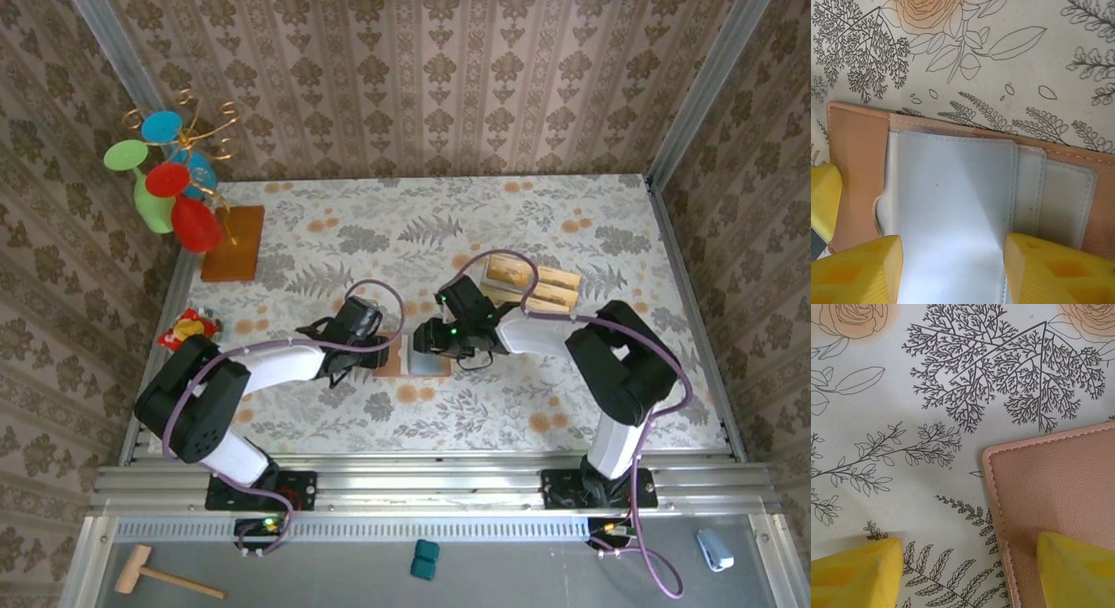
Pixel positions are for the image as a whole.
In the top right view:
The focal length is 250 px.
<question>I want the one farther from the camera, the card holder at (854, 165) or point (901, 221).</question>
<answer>The card holder at (854, 165)</answer>
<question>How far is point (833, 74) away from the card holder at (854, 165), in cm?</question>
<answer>~6cm</answer>
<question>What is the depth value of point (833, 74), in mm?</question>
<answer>~143mm</answer>
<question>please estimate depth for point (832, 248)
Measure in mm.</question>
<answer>~174mm</answer>
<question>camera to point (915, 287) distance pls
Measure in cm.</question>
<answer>~11cm</answer>
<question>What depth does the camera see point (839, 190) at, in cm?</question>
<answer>~14cm</answer>
